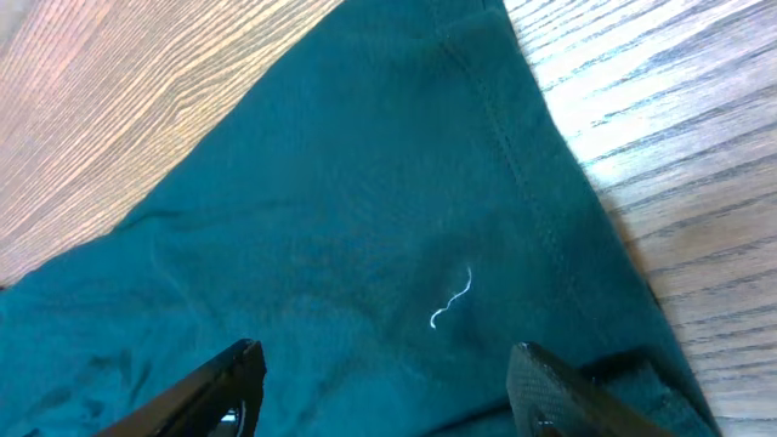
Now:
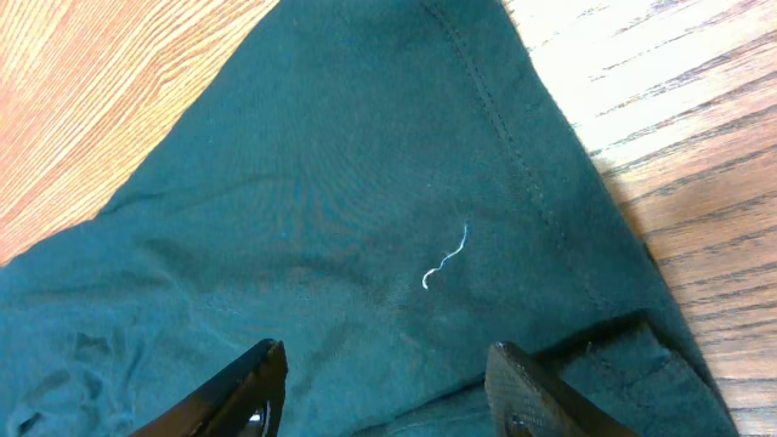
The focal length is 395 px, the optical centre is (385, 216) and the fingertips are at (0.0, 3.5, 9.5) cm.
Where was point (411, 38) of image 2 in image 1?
[432, 81]
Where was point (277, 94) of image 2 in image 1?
[298, 124]
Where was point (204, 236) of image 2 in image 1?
[216, 257]
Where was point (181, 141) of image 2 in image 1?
[199, 164]
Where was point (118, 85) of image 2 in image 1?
[136, 109]
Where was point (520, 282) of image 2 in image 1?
[527, 320]
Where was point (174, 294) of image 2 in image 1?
[183, 315]
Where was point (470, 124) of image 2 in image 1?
[487, 166]
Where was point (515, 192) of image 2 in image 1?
[527, 235]
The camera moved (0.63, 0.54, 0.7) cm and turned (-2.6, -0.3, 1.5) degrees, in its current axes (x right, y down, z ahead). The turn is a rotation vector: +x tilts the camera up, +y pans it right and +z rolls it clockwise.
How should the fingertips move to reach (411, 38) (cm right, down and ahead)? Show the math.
In image 1: (432, 81)
Lens distortion: small
Corrected for the turn = (432, 81) rotated by (2.6, 0.3, -1.5) degrees = (431, 59)
Parallax in y = 59 − 38 = 21 px
Pixels from centre = 59 − 216 = -157 px
Depth = (focal length × move down − pixels from centre × move ahead) ÷ parallax = (395 × 0.54 − (-157) × 0.7) ÷ 21 = (213.3 − (-109.9)) ÷ 21 = 323.2 ÷ 21 = 15.4 cm
Right of the camera = (x − centre x) × depth ÷ focal length = (411 − 385) × 15.4 ÷ 395 = 1.0 cm
Down from the camera = (y − centre y) × depth ÷ focal length = (38 − 216) × 15.4 ÷ 395 = -6.9 cm
Offset = (right, down, depth) − fingertips = (1.0, -6.9, 15.4) − (0.0, 3.5, 9.5) = (1.0, -10.4, 5.9) cm
Would the fingertips close on that exact spot? no
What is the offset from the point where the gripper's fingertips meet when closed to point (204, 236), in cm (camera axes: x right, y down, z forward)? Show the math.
In image 1: (216, 257)
Lens distortion: small
Corrected for the turn = (216, 257) rotated by (2.6, 0.3, -1.5) degrees = (220, 243)
Parallax in x = 220 − 204 = 16 px
Pixels from centre = 220 − 385 = -165 px
Depth = (focal length × move right − pixels from centre × move ahead) ÷ parallax = (395 × 0.63 − (-165) × 0.7) ÷ 16 = (248.85 − (-115.5)) ÷ 16 = 364.35 ÷ 16 = 22.8 cm
Right of the camera = (x − centre x) × depth ÷ focal length = (204 − 385) × 22.8 ÷ 395 = -10.4 cm
Down from the camera = (y − centre y) × depth ÷ focal length = (236 − 216) × 22.8 ÷ 395 = 1.2 cm
Offset = (right, down, depth) − fingertips = (-10.4, 1.2, 22.8) − (0.0, 3.5, 9.5) = (-10.4, -2.3, 13.3) cm
Would the fingertips close on that exact spot? no
